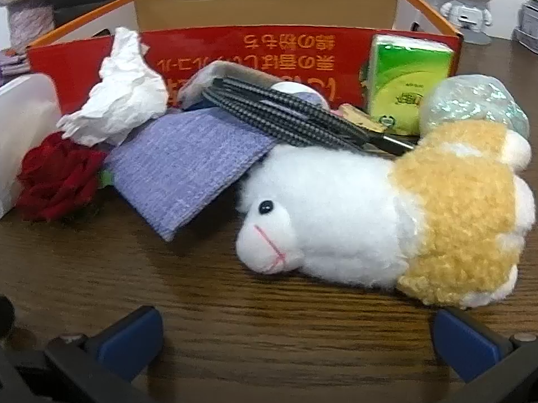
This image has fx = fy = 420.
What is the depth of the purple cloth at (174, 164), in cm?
19.9
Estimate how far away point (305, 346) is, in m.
0.149
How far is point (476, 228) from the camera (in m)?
0.129
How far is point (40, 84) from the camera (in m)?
0.220
